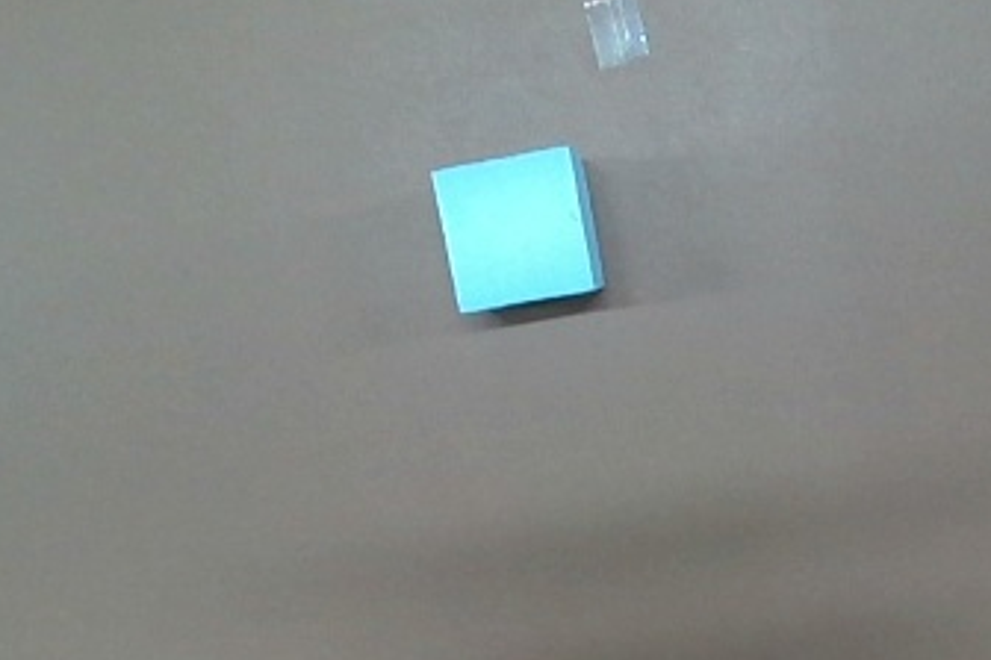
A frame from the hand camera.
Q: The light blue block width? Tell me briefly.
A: Around 6.5 cm across.
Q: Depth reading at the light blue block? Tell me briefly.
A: Approximately 49.9 cm.
